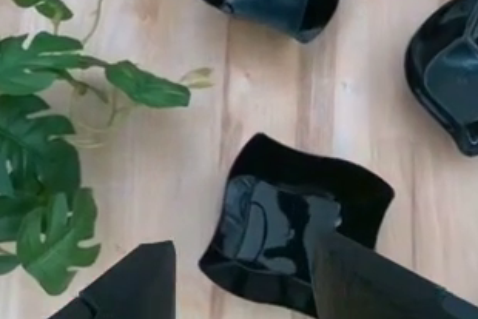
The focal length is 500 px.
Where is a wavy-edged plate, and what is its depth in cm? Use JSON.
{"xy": [289, 221], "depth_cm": 29.8}
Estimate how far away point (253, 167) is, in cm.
28.3
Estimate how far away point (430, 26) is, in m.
0.305
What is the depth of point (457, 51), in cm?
30.2
